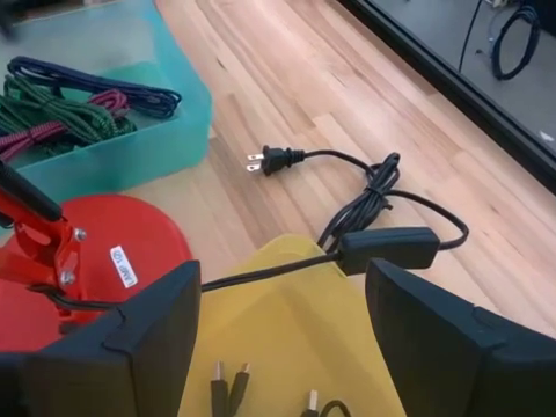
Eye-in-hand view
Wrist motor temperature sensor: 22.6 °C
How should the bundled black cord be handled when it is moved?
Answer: Lift it gently without yanking or kinking it.
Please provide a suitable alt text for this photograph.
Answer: A black power cord with a two-prong plug lies on a wooden surface beside bins of cables and a round red base.
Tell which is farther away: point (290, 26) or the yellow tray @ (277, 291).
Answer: point (290, 26)
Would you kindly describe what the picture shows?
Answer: The picture shows a gripper's two dark fingers above a wooden surface that holds a black cord with a power adapter, a teal bin of colourful cables, a yellow container and a red round base.
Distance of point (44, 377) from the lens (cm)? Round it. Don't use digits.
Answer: three centimetres
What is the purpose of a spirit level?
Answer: Checking whether a surface is level or plumb.
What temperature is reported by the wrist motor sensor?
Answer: The wrist motor sensor reports a temperature of 22.6 °C.
